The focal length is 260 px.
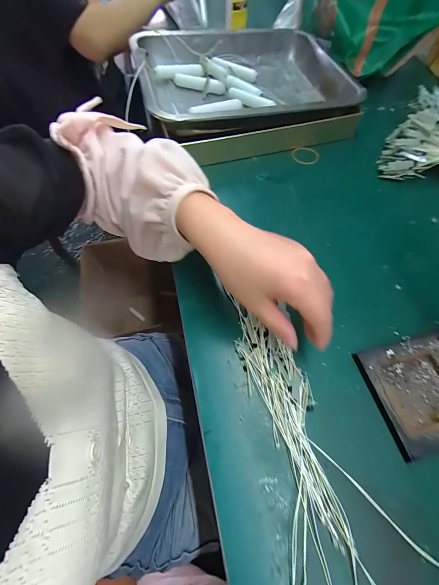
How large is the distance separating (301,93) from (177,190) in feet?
1.356

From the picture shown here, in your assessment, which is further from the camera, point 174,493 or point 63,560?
point 174,493

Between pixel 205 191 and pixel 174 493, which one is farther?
pixel 174 493

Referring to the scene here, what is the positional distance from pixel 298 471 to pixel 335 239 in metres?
0.282

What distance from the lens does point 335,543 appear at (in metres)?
0.214

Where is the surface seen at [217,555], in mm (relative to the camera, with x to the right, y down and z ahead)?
(-5, 672, 659)

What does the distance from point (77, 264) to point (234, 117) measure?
1141 mm

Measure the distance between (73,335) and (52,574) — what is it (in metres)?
0.169

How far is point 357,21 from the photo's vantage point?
508 millimetres

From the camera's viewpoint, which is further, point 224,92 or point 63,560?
point 224,92

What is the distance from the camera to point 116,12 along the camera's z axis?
1.863 ft

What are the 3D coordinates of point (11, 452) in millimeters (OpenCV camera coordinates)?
(-143, 110, 178)

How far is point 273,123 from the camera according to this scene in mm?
393

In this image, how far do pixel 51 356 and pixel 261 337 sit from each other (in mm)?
200

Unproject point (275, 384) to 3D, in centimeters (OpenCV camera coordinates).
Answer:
(5.7, 9.4, 26.2)

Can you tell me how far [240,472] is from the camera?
0.238 m

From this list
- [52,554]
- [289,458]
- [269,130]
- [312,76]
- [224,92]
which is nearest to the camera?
[52,554]

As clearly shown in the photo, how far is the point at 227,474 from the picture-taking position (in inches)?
9.35

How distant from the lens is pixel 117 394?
0.319 metres

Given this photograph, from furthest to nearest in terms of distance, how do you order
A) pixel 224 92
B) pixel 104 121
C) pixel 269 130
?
1. pixel 224 92
2. pixel 269 130
3. pixel 104 121

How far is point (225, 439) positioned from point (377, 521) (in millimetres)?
142

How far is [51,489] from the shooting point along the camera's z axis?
0.620ft

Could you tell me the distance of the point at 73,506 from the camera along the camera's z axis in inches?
7.75
